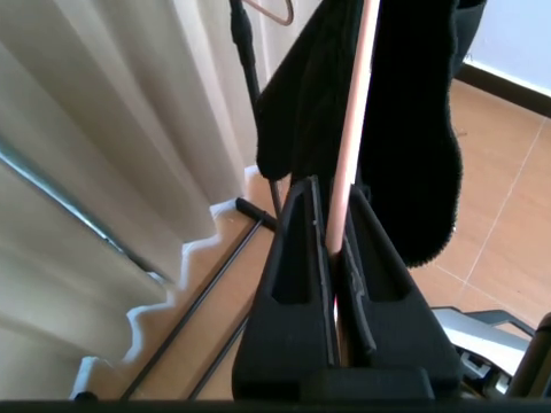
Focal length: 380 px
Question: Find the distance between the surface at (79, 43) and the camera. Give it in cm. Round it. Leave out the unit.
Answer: 62

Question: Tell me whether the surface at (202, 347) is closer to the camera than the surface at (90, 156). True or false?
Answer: false

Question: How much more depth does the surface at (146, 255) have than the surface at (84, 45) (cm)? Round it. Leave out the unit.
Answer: 42

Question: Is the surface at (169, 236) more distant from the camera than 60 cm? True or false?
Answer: true

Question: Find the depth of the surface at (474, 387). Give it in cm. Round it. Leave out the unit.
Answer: 87

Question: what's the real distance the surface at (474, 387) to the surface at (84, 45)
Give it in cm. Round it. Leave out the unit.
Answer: 108

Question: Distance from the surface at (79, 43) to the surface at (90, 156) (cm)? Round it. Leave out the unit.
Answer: 25

